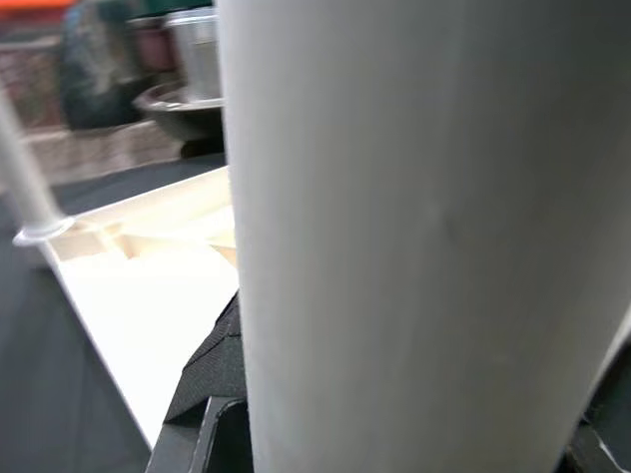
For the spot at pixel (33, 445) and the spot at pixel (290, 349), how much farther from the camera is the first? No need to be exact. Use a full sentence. From the viewpoint, the spot at pixel (33, 445) is farther than the spot at pixel (290, 349) by approximately 20 centimetres.
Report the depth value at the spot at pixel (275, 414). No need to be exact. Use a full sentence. From the look of it, the spot at pixel (275, 414) is 6 centimetres from the camera.
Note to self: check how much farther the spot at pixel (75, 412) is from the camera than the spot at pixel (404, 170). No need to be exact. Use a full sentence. Behind the spot at pixel (404, 170), at a greater camera distance, sits the spot at pixel (75, 412), by 23 centimetres.
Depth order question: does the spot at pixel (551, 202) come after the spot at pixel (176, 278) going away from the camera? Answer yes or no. No.
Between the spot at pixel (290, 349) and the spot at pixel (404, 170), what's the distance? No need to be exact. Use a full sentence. Measured point to point, the spot at pixel (290, 349) and the spot at pixel (404, 170) are 3 centimetres apart.
